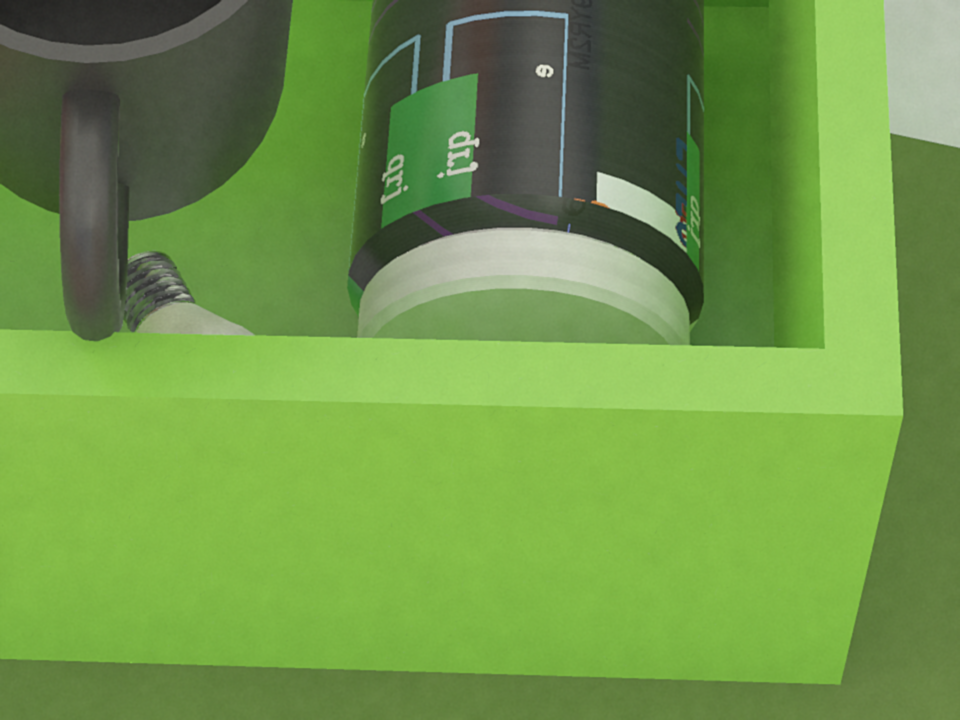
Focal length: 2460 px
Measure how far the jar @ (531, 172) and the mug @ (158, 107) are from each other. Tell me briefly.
That's roughly 101 mm.
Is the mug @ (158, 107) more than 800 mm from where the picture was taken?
no
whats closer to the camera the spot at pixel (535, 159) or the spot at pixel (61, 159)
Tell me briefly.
The spot at pixel (61, 159) is in front.
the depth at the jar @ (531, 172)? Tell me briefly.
The camera is 513 mm from the jar @ (531, 172).
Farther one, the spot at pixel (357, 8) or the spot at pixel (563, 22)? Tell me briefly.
The spot at pixel (357, 8), it's more distant.
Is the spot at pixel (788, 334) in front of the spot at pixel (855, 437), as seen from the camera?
no
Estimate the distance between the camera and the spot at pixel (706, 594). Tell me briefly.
Maybe 504 mm.
